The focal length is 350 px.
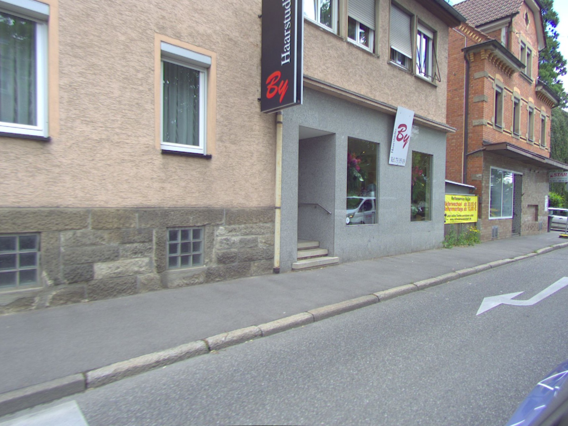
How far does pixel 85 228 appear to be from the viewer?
15.1ft

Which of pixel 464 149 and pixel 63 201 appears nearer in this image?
pixel 63 201

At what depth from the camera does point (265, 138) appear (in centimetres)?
674

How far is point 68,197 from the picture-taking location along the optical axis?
4.52 metres

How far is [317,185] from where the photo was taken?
8.61 meters

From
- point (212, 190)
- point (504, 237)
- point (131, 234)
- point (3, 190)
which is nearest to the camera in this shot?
point (3, 190)

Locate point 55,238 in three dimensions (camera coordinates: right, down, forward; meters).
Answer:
(-2.93, 0.31, 4.36)

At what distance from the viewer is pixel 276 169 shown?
6934mm

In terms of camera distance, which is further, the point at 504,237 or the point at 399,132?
the point at 504,237

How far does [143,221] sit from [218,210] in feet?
4.32

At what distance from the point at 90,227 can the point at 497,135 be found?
16.3 m

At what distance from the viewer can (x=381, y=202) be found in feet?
31.3

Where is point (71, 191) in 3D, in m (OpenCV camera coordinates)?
(-2.82, -0.28, 4.53)

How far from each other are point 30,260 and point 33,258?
0.04 meters

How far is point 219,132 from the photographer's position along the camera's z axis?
19.8ft

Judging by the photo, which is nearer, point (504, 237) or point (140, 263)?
point (140, 263)

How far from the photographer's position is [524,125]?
18.0 meters

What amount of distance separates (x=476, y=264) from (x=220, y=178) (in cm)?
686

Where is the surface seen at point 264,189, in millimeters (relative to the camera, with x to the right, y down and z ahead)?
(-384, -447, 6782)

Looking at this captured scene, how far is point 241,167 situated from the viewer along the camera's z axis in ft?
20.9

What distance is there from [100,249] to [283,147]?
12.5ft

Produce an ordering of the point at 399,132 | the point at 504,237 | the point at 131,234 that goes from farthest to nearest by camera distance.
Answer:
the point at 504,237 > the point at 399,132 > the point at 131,234

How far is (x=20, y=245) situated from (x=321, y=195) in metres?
6.08
